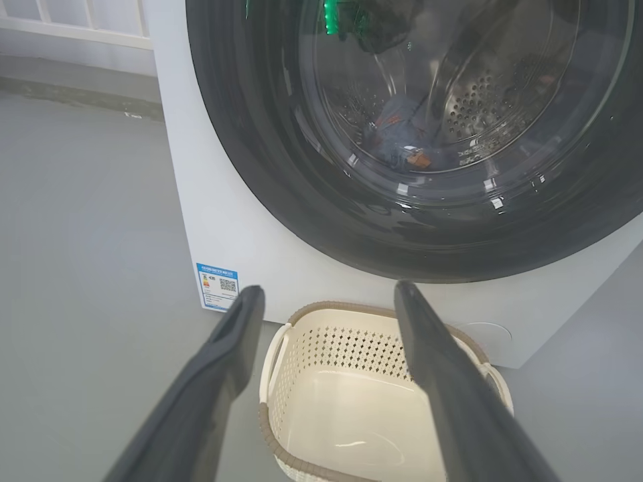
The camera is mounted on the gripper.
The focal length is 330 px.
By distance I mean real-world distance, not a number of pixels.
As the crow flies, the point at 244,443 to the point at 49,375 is 32 cm.
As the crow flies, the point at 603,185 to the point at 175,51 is 46 cm.
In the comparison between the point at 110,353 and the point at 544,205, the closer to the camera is the point at 544,205.
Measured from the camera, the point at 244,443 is 45 cm away.
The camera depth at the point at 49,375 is 50 cm.
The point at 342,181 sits 38 cm from the camera.
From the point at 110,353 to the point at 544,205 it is 66 cm.
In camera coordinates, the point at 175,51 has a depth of 34 cm.
